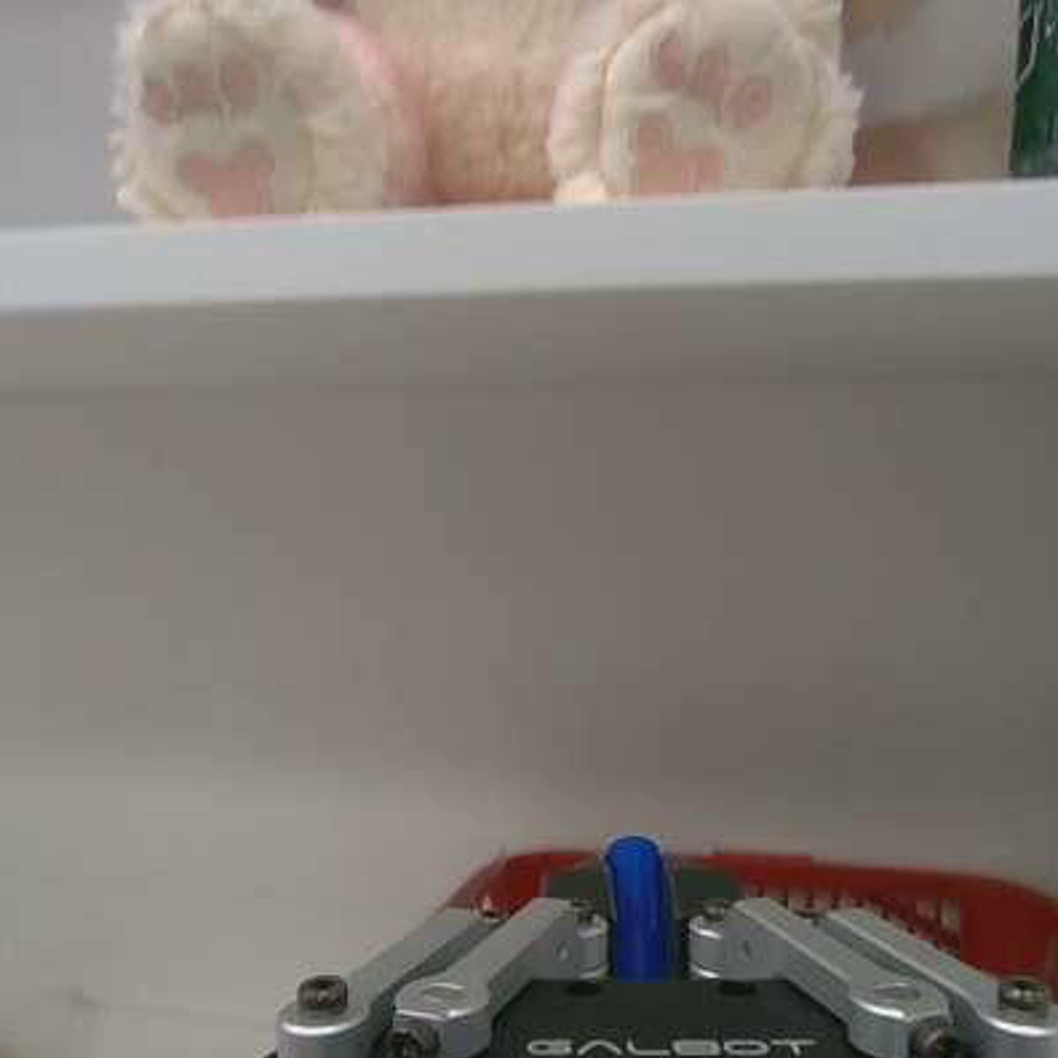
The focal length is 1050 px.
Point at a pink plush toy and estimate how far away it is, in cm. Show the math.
Position in the image: (260, 105)
Endpoints: (118, 109), (856, 109)
Apparent size = 856 - 118 = 738 px
Physical size ≈ 17.6 cm
Depth = focal length · physical size / apparent size = 1050 · 17.6 / 738 = 25.0 cm
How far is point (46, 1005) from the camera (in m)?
0.563
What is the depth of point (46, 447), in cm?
51.9
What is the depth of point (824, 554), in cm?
45.9
